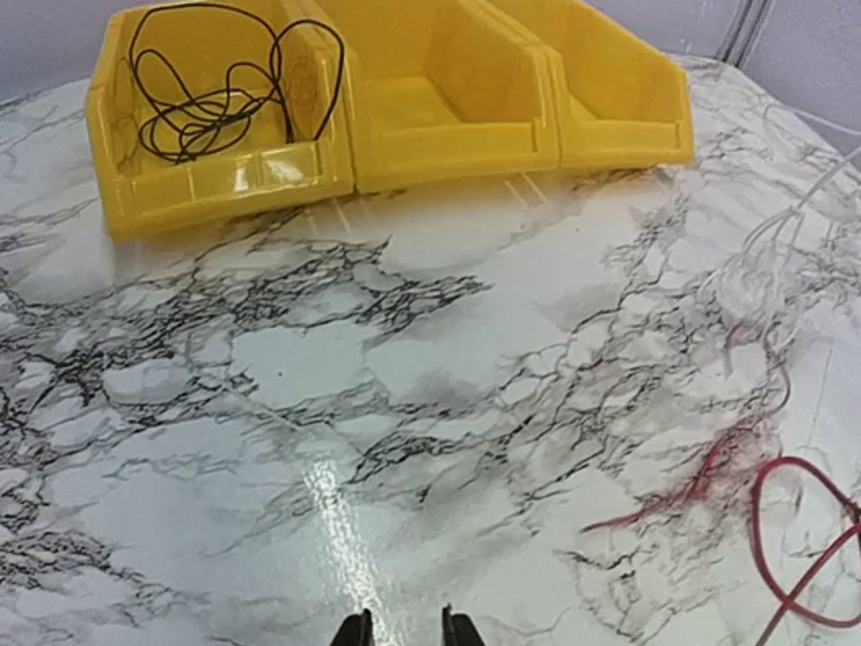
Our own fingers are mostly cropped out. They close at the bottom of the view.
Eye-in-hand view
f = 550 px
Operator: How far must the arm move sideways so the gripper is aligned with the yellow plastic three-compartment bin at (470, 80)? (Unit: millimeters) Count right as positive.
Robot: 43
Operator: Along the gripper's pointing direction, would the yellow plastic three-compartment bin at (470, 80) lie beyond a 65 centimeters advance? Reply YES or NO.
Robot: NO
